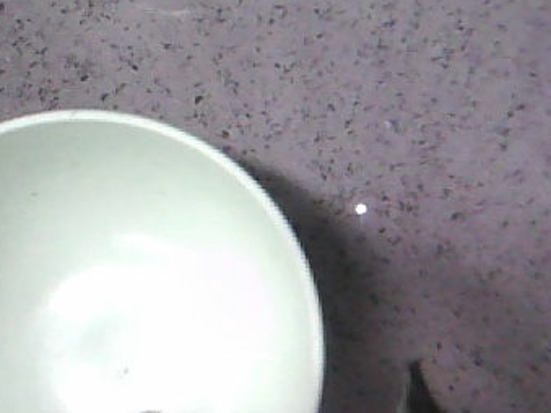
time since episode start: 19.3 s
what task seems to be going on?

can't tell for sure, maybe reaching for a bowl

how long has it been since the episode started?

19.3 s

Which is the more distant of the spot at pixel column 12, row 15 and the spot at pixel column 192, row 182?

spot at pixel column 12, row 15

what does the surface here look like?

purplish-grey with dark speckles

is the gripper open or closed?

can't tell, too little of it is visible

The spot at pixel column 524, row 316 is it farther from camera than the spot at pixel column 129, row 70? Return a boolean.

false

